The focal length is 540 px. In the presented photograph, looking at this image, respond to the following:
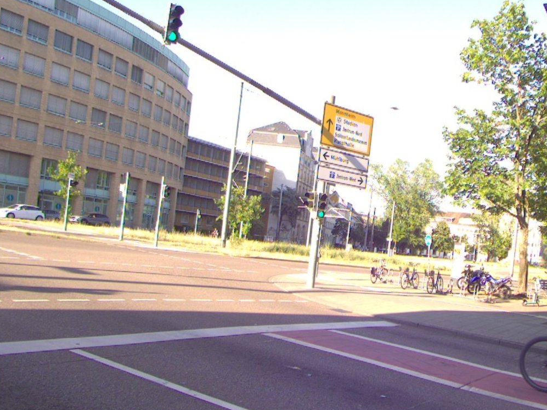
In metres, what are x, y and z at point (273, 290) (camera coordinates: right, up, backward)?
(0.04, -2.53, -16.69)

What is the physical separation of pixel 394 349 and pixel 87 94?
68.6m

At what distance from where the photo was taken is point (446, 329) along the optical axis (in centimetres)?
1183

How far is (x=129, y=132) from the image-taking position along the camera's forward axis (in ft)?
255

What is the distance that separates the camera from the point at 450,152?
28523 mm

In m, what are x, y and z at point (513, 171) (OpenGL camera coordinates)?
(11.02, 1.52, -23.66)

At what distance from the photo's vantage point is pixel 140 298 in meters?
11.1

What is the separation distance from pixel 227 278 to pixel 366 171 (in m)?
5.87

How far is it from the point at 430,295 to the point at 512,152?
833cm

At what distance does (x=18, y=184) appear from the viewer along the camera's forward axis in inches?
2589

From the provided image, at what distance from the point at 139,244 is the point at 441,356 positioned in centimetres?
2351

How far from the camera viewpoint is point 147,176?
268 feet

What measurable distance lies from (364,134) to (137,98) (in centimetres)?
6460

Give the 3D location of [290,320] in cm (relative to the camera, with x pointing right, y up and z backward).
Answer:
(35, -219, -1064)

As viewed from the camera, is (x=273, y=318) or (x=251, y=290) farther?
(x=251, y=290)

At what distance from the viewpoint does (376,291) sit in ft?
67.0

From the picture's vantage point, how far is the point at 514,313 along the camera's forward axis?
57.3ft

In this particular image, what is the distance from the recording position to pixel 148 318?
8.84 meters

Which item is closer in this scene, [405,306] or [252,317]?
[252,317]

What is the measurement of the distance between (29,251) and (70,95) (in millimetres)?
55028

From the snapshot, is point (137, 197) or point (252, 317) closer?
point (252, 317)

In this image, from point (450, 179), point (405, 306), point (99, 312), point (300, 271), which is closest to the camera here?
point (99, 312)

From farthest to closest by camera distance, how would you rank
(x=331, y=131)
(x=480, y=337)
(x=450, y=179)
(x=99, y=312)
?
(x=450, y=179), (x=331, y=131), (x=480, y=337), (x=99, y=312)
